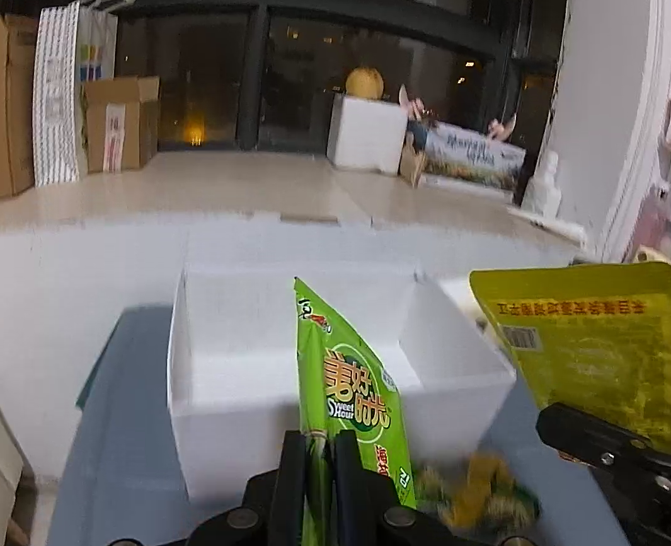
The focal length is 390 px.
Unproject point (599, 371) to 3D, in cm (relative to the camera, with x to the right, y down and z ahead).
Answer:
(9.8, 3.1, 11.5)

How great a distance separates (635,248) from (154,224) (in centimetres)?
98.1

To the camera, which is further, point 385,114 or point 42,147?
point 385,114

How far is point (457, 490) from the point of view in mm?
294

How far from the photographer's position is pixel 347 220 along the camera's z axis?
1.908 ft

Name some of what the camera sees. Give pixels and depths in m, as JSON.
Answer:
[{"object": "green snack bag", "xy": [352, 403], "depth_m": 0.138}, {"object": "open white box", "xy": [226, 410], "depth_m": 0.229}, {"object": "yellow bag", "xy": [598, 353], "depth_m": 0.112}, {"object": "grey table", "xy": [119, 460], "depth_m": 0.286}]

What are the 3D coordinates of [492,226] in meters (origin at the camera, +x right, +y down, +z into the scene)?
(0.301, -0.099, 0.706)

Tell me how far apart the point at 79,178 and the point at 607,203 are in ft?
3.683

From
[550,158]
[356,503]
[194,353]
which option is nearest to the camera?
[356,503]

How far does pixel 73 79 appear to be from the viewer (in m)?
0.570

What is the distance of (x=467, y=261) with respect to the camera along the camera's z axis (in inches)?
26.00

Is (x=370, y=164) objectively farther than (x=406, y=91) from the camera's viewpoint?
No

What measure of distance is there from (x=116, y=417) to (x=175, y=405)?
0.572 feet

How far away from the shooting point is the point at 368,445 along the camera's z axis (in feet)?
0.428

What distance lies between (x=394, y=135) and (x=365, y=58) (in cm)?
28.7

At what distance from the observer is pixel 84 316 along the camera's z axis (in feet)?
1.748

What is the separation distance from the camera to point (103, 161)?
0.714 m

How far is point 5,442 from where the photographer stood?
0.560 m
